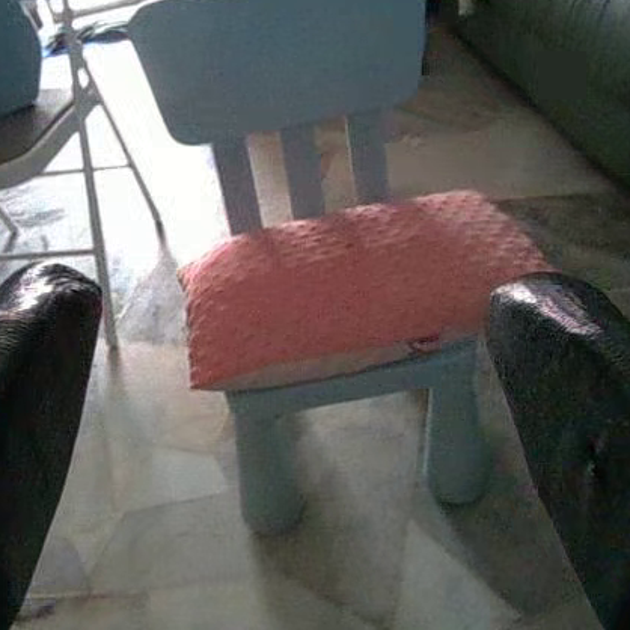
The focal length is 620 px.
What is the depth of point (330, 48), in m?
0.722
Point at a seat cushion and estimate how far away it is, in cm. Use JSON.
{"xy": [324, 297], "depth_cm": 65.3}
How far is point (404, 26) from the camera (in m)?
0.717
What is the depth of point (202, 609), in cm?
78.4
